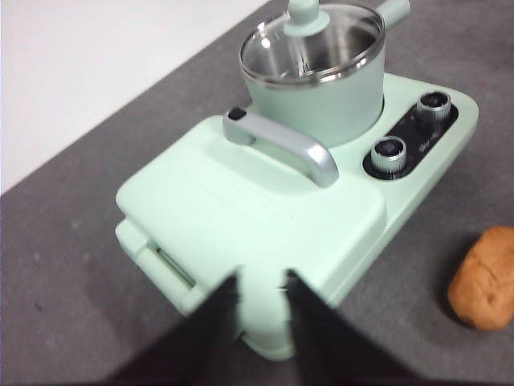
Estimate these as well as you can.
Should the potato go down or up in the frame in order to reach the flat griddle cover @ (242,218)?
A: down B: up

B

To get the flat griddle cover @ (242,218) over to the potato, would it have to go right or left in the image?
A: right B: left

A

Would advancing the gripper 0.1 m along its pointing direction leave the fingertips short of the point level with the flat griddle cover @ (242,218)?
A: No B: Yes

B

